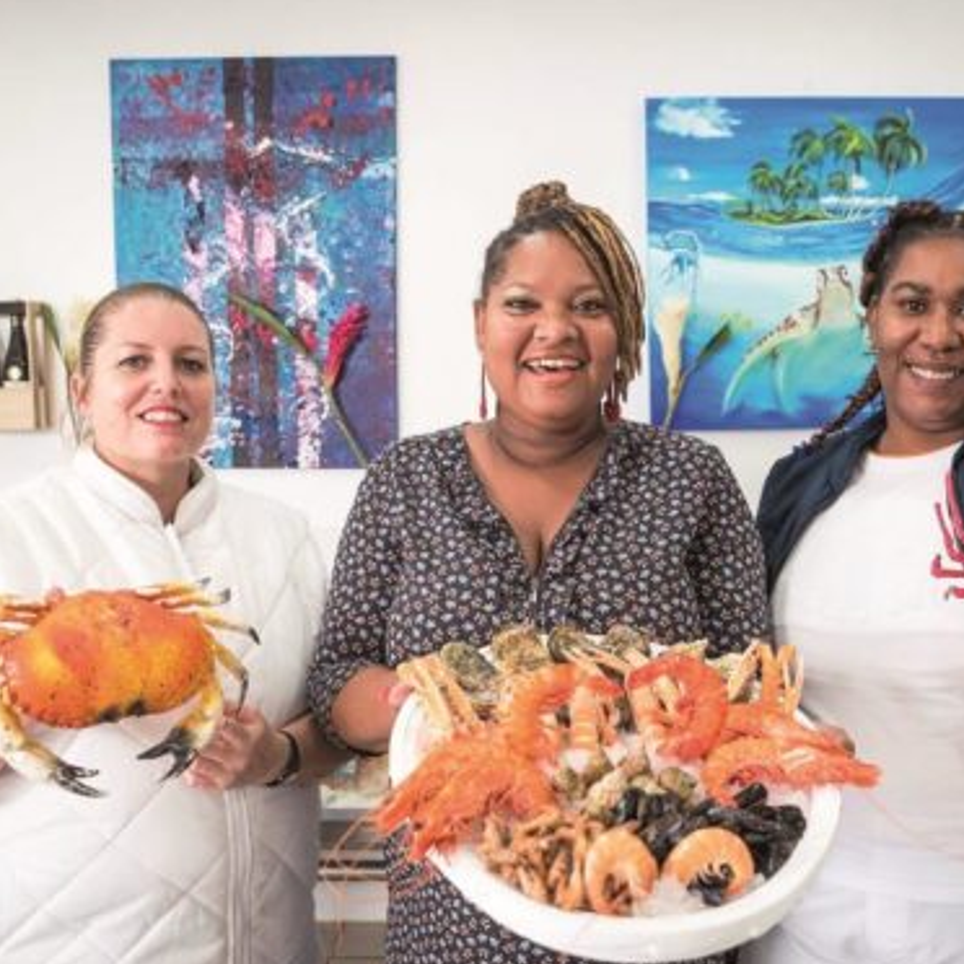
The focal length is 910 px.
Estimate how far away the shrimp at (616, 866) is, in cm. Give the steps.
Edges: (621, 827), (621, 916)
Actual size ≈ 9.3 cm
Size in the image = 916 − 827 = 89 px
Depth = focal length × actual size ÷ size in the image = 910 × 9.3 ÷ 89 = 95.1 cm
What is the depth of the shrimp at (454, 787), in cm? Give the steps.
Edges: (376, 823), (555, 748)
Actual size ≈ 22.8 cm
Size in the image = √((555 − 376)² + (823 − 748)²) = 194 px
Depth = focal length × actual size ÷ size in the image = 910 × 22.8 ÷ 194 = 106.9 cm
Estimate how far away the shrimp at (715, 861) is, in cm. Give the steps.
Edges: (662, 865), (755, 865)
Actual size ≈ 10.0 cm
Size in the image = 755 − 662 = 93 px
Depth = focal length × actual size ÷ size in the image = 910 × 10.0 ÷ 93 = 97.8 cm
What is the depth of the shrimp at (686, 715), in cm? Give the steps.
Edges: (687, 651), (687, 763)
Actual size ≈ 14.7 cm
Size in the image = 763 − 651 = 112 px
Depth = focal length × actual size ÷ size in the image = 910 × 14.7 ÷ 112 = 119.4 cm
